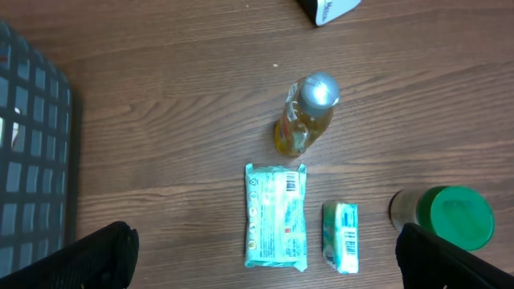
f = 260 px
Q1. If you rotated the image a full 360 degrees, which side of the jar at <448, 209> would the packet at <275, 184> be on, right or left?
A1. left

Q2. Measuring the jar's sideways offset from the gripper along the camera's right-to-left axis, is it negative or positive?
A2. negative

